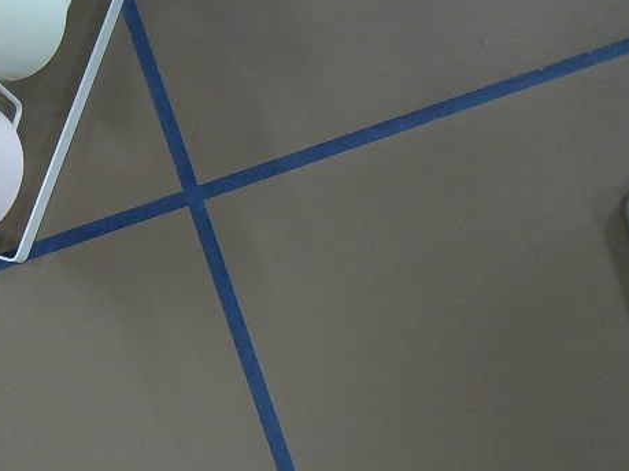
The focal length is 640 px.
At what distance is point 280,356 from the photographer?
0.38 meters

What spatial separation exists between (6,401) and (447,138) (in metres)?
0.31

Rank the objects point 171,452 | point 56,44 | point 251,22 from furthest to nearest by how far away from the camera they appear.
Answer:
point 251,22, point 171,452, point 56,44

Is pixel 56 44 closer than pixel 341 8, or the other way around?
pixel 56 44

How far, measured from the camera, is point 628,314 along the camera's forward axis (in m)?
0.40

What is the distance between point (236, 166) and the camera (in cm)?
39.4

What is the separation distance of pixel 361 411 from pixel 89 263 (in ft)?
0.61

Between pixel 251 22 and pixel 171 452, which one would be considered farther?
pixel 251 22

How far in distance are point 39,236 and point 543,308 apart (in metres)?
0.31

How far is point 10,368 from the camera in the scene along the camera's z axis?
37.5 centimetres

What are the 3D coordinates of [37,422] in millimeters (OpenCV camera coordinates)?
(-164, 111, 373)

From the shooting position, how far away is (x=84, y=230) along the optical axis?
38.5 centimetres

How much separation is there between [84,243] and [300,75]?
0.17 meters

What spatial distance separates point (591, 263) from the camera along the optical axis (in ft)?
1.31

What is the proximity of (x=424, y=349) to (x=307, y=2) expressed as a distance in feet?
0.75

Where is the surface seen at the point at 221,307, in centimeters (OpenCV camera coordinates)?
(-5.7, 4.4, 38.5)

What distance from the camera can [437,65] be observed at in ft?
1.33

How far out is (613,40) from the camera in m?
0.41

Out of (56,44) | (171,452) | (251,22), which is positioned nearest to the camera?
(56,44)

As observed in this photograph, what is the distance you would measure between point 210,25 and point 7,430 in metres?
0.28

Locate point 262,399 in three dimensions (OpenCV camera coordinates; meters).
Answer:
(-0.031, 0.098, 0.381)

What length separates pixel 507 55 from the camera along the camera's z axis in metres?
0.41
